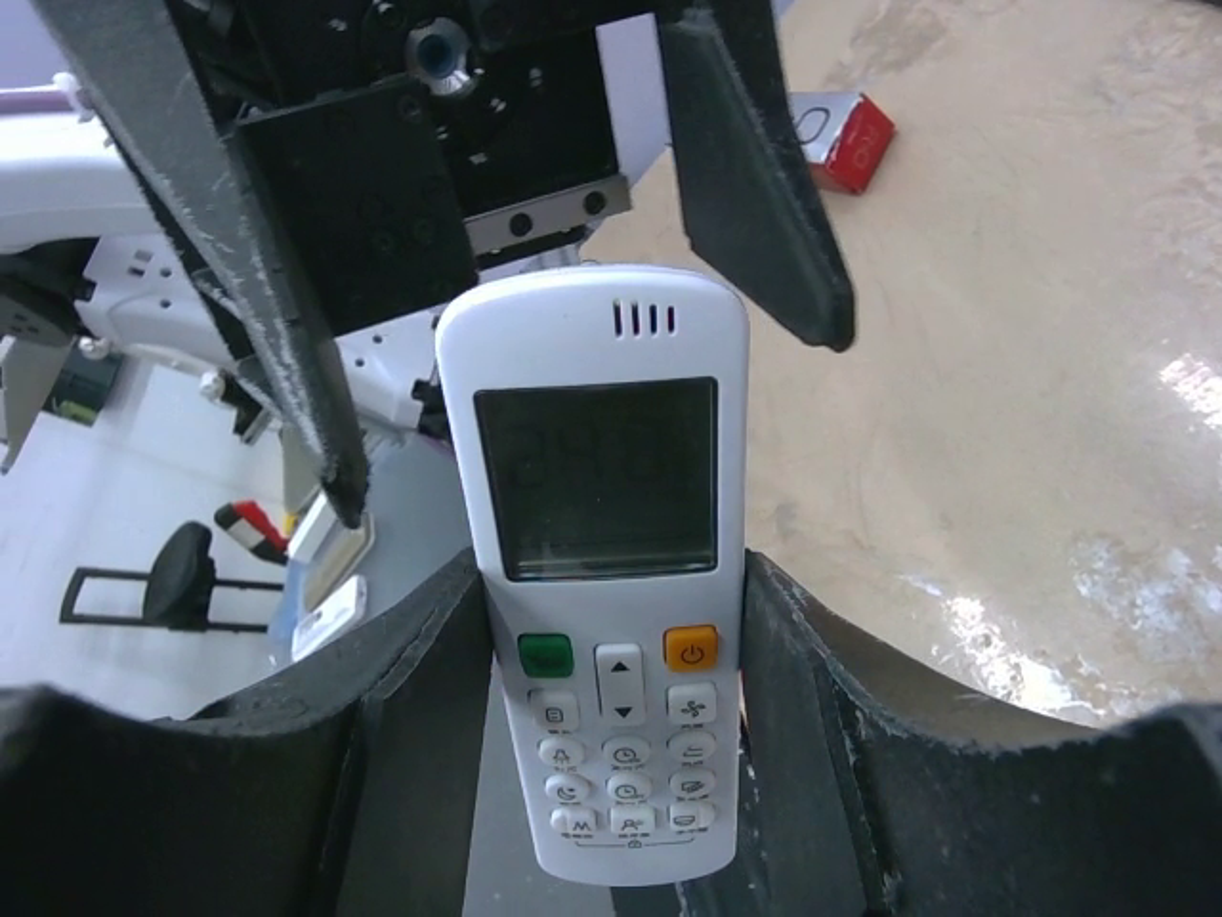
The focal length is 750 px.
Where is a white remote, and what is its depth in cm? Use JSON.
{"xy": [596, 381], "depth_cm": 10.8}
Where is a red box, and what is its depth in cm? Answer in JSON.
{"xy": [846, 132], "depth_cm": 44.6}
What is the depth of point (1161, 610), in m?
0.279
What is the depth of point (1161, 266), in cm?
32.3
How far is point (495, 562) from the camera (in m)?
0.123
